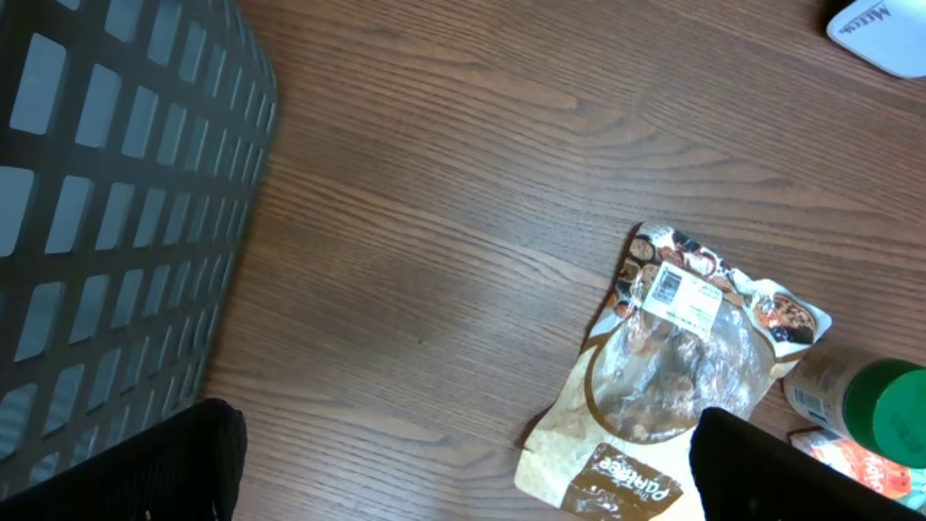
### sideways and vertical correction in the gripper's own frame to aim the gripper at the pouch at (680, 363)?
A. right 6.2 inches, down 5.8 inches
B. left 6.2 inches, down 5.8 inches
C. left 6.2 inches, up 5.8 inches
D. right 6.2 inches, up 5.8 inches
A

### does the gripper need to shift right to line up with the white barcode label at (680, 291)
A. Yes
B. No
A

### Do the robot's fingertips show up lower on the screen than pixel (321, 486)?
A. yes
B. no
B

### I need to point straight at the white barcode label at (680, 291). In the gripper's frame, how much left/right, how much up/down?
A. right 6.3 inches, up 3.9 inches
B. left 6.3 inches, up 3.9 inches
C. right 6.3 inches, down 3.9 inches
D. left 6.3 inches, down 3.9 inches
C

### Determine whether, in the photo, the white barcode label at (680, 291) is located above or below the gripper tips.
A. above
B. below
A

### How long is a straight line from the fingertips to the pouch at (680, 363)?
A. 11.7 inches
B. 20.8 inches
A

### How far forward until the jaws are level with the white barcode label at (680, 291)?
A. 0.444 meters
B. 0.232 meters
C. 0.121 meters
B

